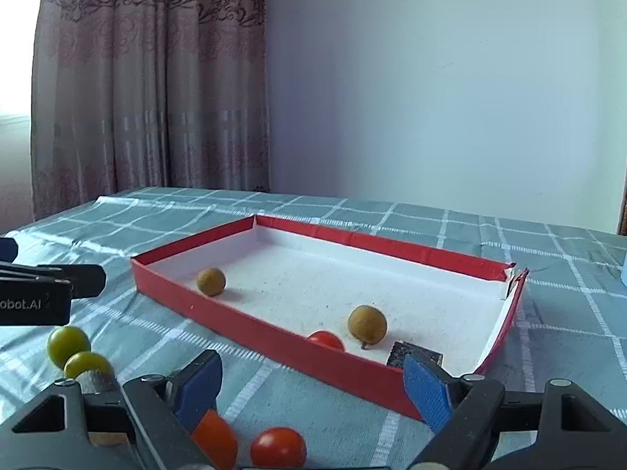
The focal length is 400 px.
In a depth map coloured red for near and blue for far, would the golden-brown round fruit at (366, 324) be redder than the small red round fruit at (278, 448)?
no
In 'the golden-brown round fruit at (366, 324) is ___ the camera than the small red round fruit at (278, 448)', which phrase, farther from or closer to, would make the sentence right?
farther from
